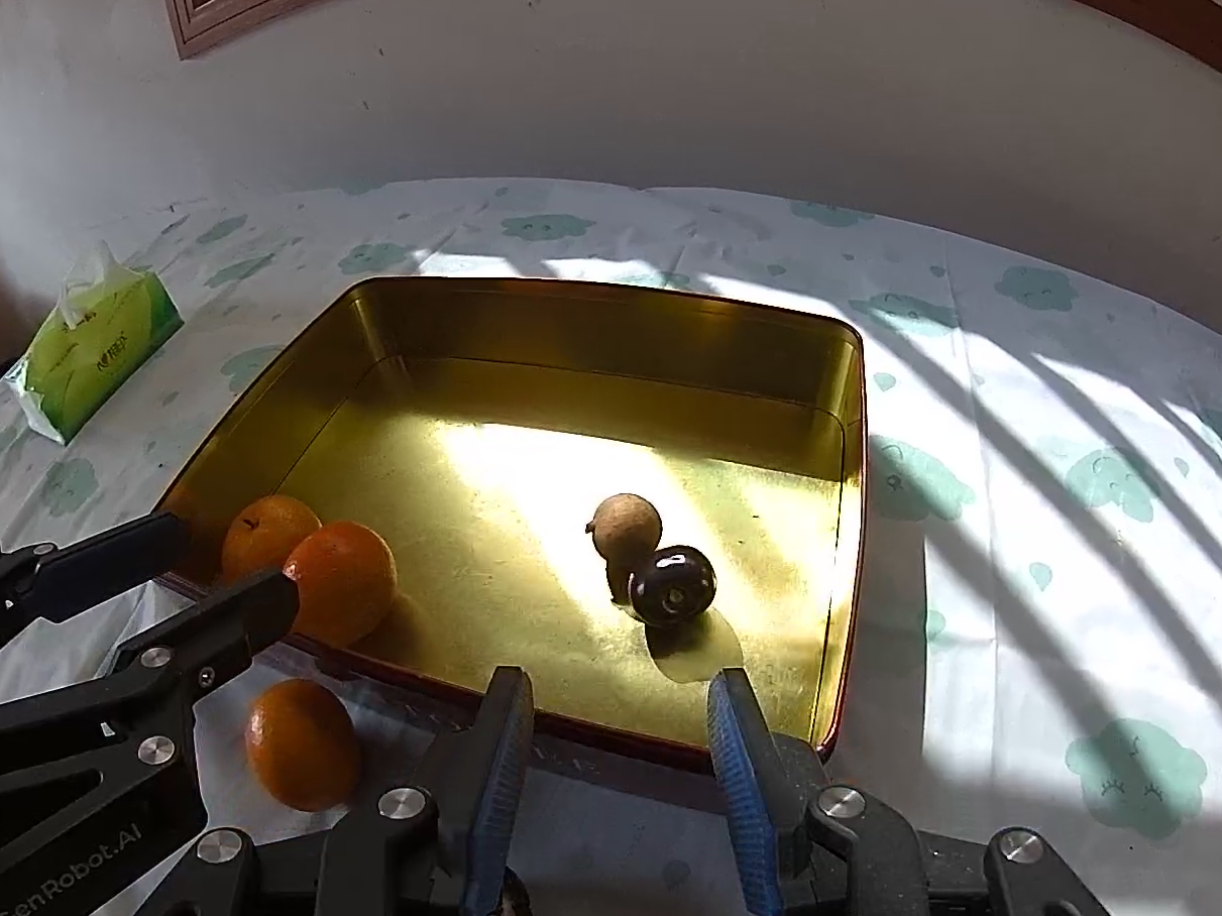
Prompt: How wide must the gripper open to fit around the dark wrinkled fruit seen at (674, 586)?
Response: The dark wrinkled fruit seen at (674, 586): about 2.8 centimeters.

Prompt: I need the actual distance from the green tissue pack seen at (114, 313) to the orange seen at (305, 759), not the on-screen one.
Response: Close to 38.1 centimeters.

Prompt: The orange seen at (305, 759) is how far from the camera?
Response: Looks like 15.0 centimeters.

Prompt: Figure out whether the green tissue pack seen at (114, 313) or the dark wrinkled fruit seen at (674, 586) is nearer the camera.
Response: The dark wrinkled fruit is nearer the lens.

